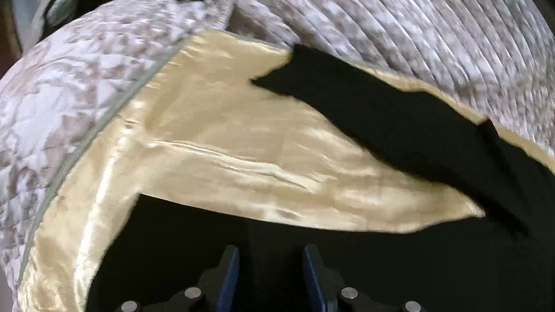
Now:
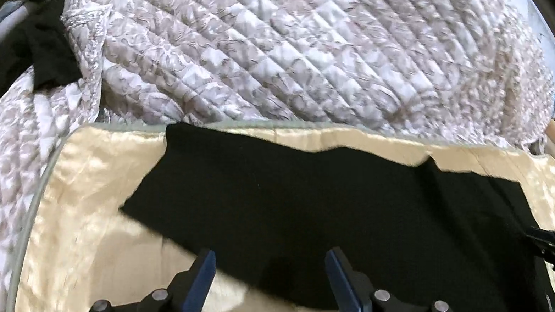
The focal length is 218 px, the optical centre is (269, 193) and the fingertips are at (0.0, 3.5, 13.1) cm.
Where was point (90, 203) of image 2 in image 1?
[216, 76]
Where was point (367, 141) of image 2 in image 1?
[443, 97]
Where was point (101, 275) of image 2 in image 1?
[220, 116]
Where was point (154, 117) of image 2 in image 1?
[275, 40]
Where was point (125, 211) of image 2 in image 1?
[255, 83]
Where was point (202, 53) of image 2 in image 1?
[323, 3]
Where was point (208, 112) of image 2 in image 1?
[322, 46]
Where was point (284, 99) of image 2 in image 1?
[383, 52]
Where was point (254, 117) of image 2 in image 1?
[358, 59]
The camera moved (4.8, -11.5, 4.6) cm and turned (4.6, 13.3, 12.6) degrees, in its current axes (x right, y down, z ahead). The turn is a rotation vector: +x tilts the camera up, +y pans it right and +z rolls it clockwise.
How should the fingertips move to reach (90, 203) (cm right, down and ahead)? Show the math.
In image 1: (216, 76)
Lens distortion: too large to triangulate
Depth by eye ~ 17.6 cm
Right of the camera ~ -19.2 cm
Down from the camera ~ 1.1 cm
From the fingertips = (right, down, depth) - fingertips = (-19.2, 1.1, 17.6) - (0.0, 3.5, 13.1) = (-19.2, -2.4, 4.5) cm
Would closing now pinch that exact spot? no
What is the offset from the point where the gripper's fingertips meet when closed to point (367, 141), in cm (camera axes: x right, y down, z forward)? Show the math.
In image 1: (443, 97)
Lens distortion: too large to triangulate
Depth by eye ~ 25.9 cm
Right of the camera ~ 12.9 cm
Down from the camera ~ -6.7 cm
From the fingertips = (right, down, depth) - fingertips = (12.9, -6.7, 25.9) - (0.0, 3.5, 13.1) = (12.9, -10.2, 12.8) cm
Would closing now pinch that exact spot? no
